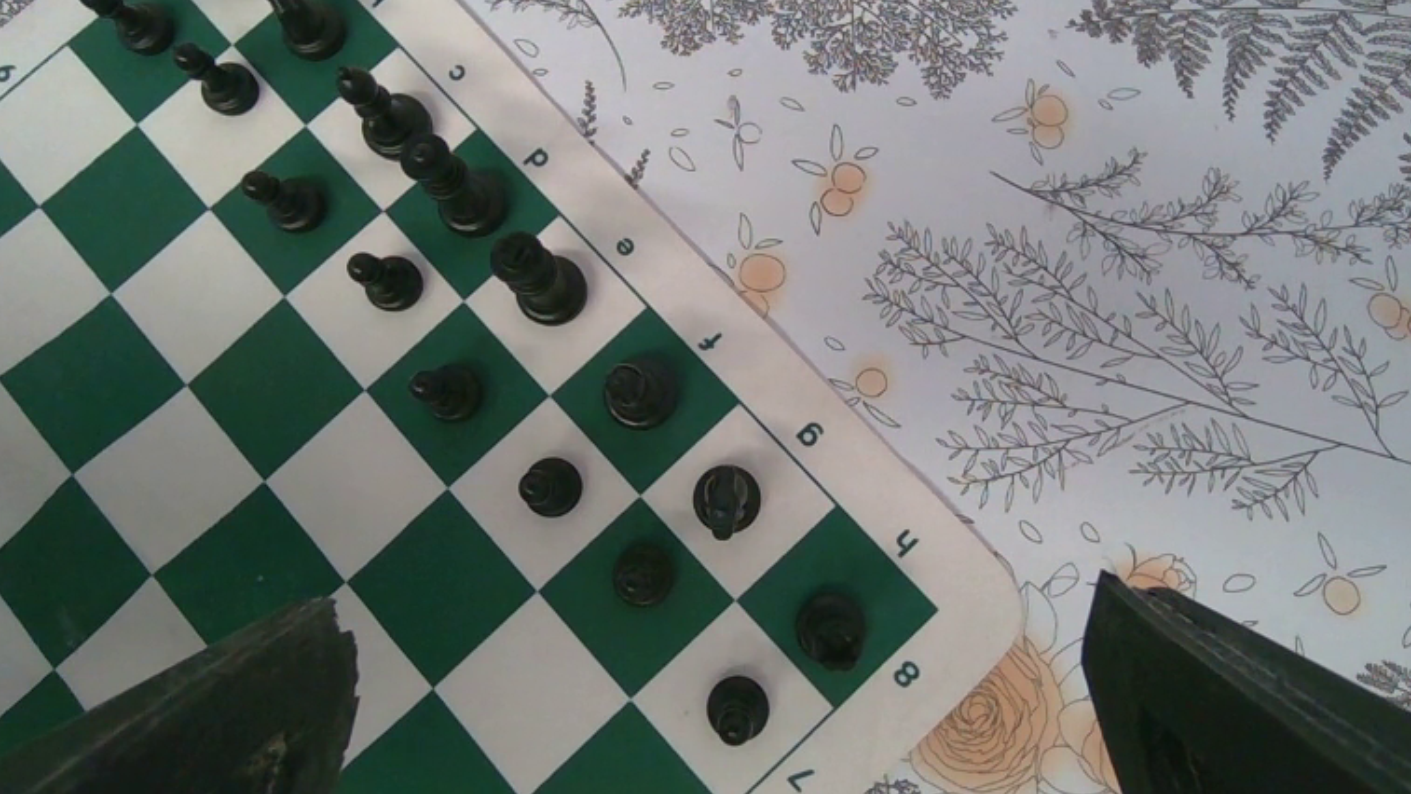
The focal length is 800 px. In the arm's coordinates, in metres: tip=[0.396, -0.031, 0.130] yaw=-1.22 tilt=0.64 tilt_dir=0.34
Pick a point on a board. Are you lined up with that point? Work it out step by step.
Board: at (196, 470)
Going straight down, the gripper lands at: (740, 575)
Error right in the picture ≈ -0.150 m
Error up in the picture ≈ 0.028 m
Picture right, in the arm's axes = (cos(yaw), sin(yaw)) = (cos(-1.22), sin(-1.22)) = (0.344, -0.939)
Picture up, in the arm's axes = (-sin(yaw), cos(yaw)) = (0.939, 0.344)
Move = error right × picture right + error up × picture up = -0.150 × (0.344, -0.939) + 0.028 × (0.939, 0.344) = (-0.025, 0.150) m
Goal = tip + move = (0.396, -0.031) + (-0.025, 0.150) = (0.371, 0.119) m
Distance to move = √((-0.025)² + 0.150²) = 0.152 m
Lined up (within 0.02 m)? 0.152 ≥ 0.02, so no
